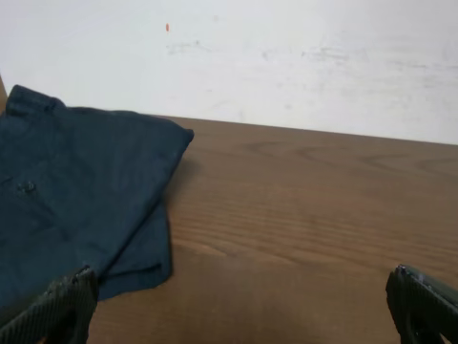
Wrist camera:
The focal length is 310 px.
Moving straight along its axis, the tool tip reaches the level of the garment at pixel (52, 180) after 23 cm.
Relative to the gripper, the garment at pixel (52, 180) is on the left.
